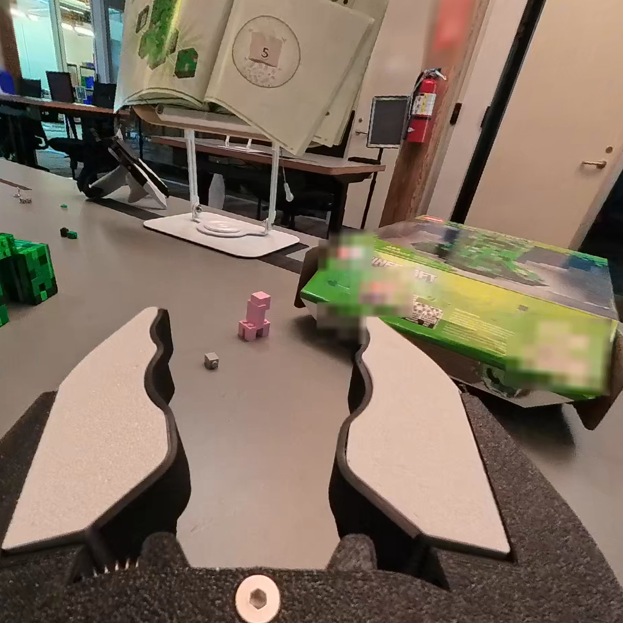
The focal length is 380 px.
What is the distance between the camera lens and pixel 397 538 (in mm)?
64

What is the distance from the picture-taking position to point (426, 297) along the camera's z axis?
1.051 ft

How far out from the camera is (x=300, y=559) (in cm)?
16.3

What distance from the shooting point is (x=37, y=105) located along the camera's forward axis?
2707mm

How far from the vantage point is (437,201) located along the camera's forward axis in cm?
368.8

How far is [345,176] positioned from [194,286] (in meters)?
1.777

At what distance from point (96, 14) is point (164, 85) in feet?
20.609

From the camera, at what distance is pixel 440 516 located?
6.4 cm

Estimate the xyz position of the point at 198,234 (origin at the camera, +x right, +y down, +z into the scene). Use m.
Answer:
(-0.181, -0.119, 0.581)

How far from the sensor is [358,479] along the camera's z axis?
69mm

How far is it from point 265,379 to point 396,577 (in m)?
0.235

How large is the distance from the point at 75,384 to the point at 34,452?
21 millimetres

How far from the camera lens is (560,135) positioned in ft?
10.623

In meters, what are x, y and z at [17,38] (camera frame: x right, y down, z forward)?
(-3.834, -3.536, 4.692)

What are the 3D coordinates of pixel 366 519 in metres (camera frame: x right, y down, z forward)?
(0.010, 0.039, 0.068)

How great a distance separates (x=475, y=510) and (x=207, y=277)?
16.30 inches

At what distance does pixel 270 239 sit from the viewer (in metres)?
0.619
